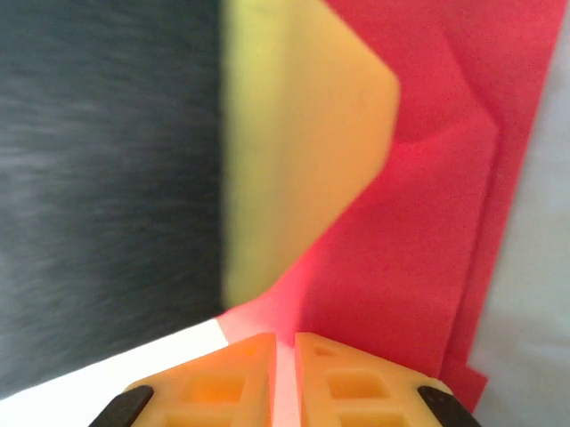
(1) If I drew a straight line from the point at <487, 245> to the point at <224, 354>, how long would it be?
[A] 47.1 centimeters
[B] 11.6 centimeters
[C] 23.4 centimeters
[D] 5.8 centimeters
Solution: D
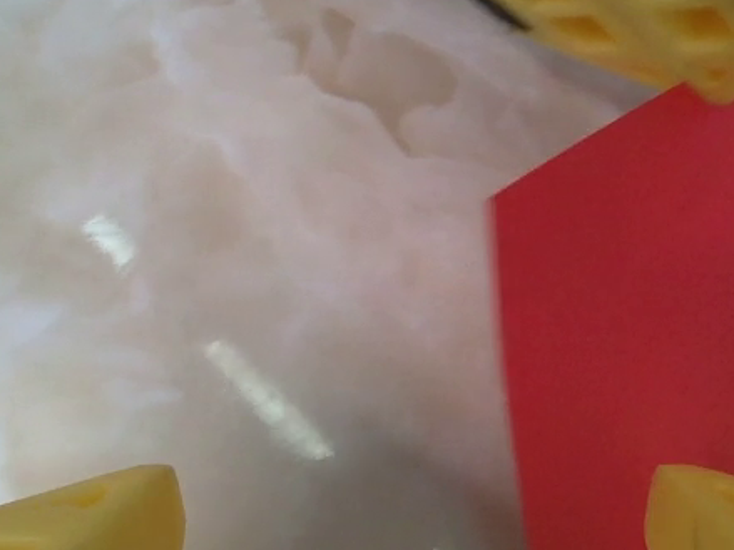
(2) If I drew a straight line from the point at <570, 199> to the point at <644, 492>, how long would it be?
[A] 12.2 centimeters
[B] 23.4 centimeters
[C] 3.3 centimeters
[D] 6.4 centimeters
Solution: D
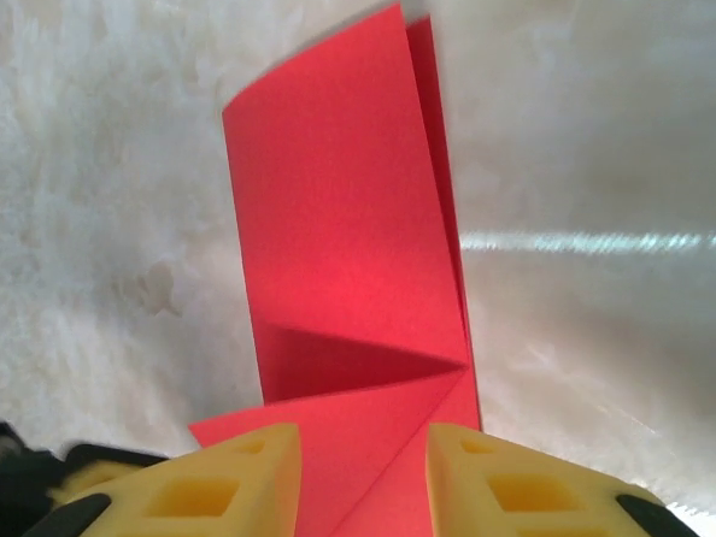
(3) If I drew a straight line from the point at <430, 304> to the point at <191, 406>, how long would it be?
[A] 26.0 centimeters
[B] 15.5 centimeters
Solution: B
